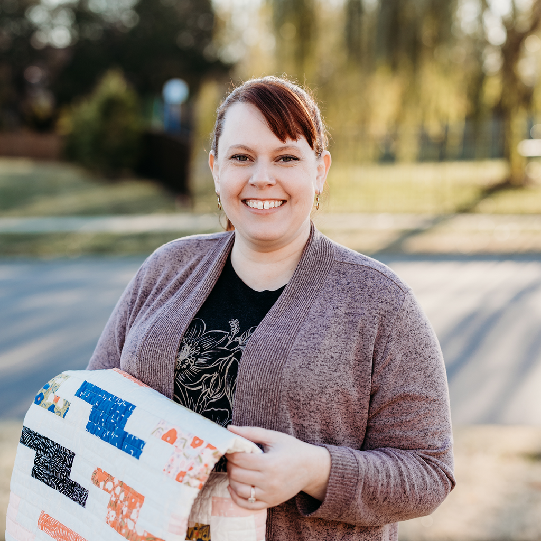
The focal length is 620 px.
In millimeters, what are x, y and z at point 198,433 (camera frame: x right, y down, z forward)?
(-151, 341, 1294)

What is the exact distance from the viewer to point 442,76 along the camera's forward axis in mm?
11656

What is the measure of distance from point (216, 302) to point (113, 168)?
1960 cm

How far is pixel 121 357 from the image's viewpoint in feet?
5.64

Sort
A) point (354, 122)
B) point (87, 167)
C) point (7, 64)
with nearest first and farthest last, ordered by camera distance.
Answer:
point (354, 122), point (87, 167), point (7, 64)

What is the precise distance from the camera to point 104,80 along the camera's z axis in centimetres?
2106

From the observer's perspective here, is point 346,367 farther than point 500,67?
No

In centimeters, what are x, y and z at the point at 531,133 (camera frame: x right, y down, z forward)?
(1219, -639, 2889)

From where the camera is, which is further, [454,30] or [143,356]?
[454,30]

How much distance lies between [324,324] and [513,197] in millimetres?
14582

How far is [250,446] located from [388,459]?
350 mm

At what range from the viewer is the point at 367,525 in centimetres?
147

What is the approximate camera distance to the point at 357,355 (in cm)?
147

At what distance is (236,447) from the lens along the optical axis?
1275mm

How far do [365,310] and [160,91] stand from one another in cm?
3625

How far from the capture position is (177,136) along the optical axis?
1927cm

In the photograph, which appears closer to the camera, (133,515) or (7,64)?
(133,515)

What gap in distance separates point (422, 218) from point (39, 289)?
8.12 metres

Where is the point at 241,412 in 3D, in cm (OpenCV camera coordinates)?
(-7, 34, 146)

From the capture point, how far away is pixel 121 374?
1.55 meters

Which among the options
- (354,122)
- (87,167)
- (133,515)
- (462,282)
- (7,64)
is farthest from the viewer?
(7,64)

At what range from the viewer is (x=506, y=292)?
7.46 meters

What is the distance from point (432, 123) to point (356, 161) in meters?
1.70
